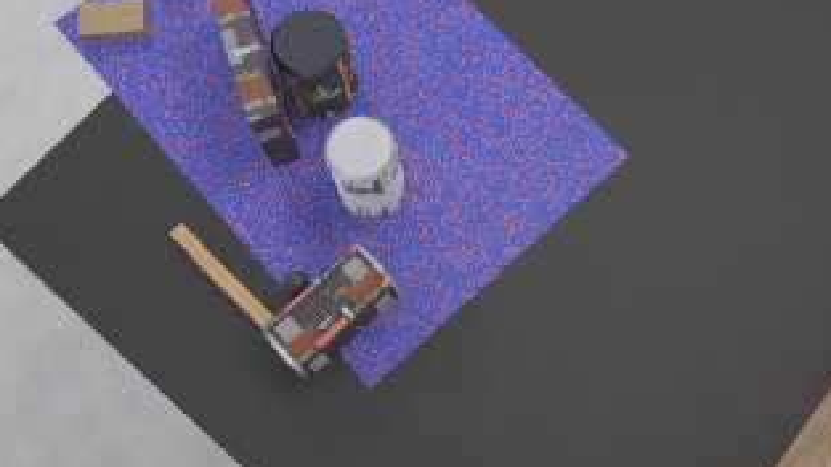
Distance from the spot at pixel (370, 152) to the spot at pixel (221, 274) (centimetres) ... 21.2 centimetres
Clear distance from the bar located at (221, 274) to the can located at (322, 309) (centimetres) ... 1.0 centimetres
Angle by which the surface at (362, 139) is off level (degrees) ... 0 degrees
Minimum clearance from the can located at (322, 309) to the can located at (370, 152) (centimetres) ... 3.7 centimetres
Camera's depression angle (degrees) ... 73 degrees
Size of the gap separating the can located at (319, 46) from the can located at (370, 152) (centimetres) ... 5.9 centimetres
